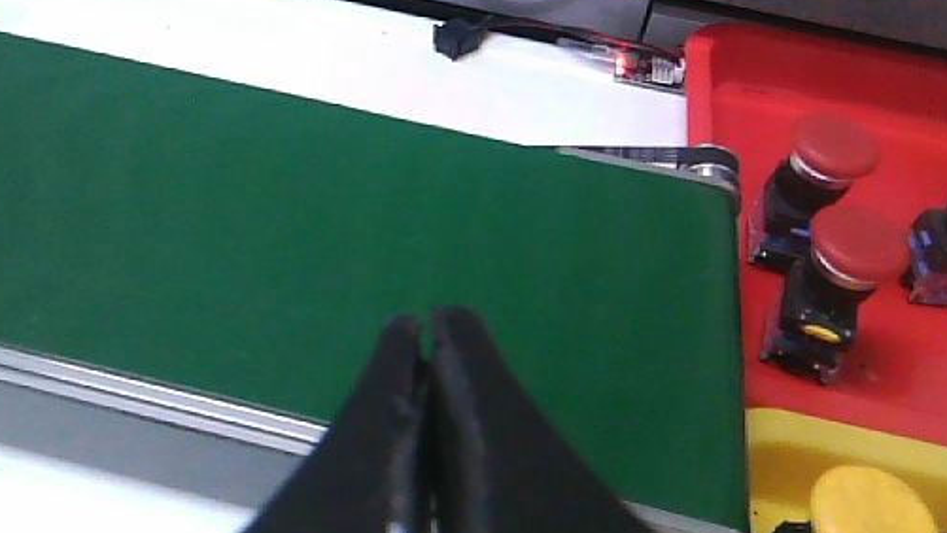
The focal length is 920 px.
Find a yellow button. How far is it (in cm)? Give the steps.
Pixel: (874, 530)
Edge pixels: (813, 529), (936, 529)
Span in pixels = 936 - 813 = 123 px
True span: about 3.7 cm
Distance = focal length * true span / span in pixels = 920 * 3.7 / 123 = 27.7 cm
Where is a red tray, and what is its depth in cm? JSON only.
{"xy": [942, 375], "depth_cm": 41.4}
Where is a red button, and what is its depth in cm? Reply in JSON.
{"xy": [832, 144], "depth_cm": 40.8}
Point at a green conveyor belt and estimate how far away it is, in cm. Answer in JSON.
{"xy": [148, 220], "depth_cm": 35.4}
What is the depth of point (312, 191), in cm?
37.3
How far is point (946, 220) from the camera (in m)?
0.425
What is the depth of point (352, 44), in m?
0.556
